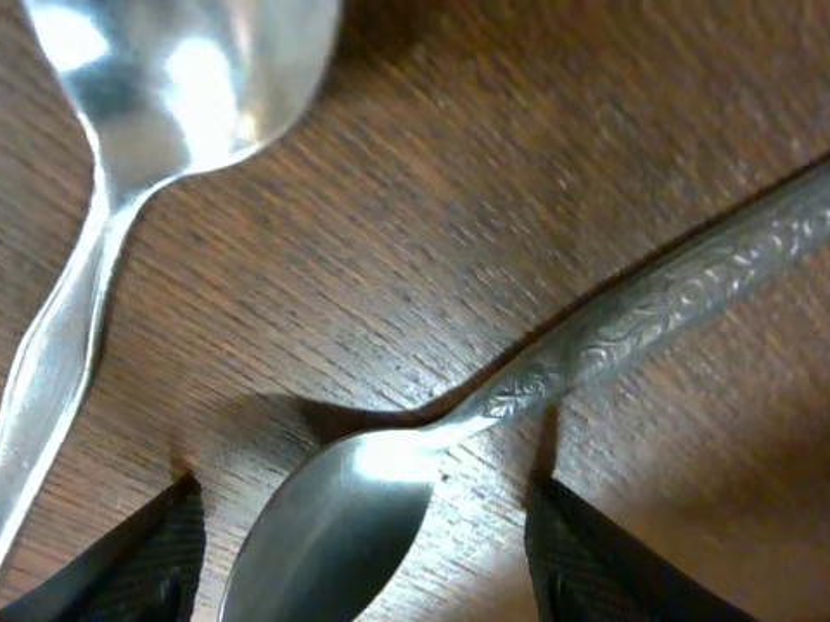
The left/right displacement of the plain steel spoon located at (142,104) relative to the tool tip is 2.3 cm to the left.
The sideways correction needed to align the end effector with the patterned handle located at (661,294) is 4.0 cm to the right.
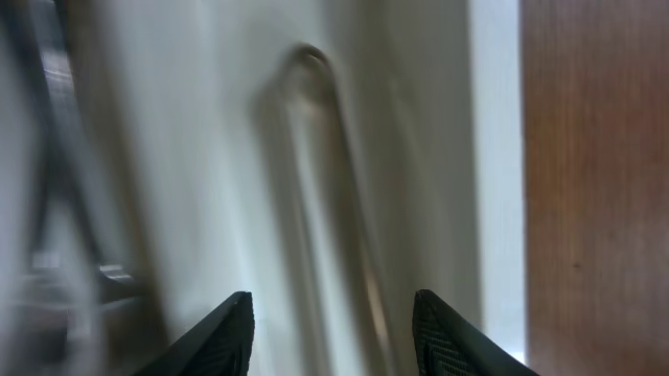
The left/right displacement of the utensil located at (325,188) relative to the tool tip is 0.4 cm to the left.
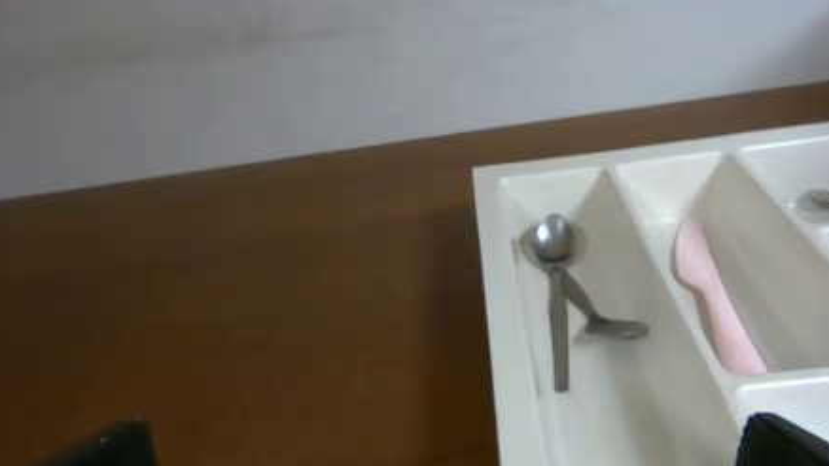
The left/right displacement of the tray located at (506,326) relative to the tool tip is 2.8 cm to the right.
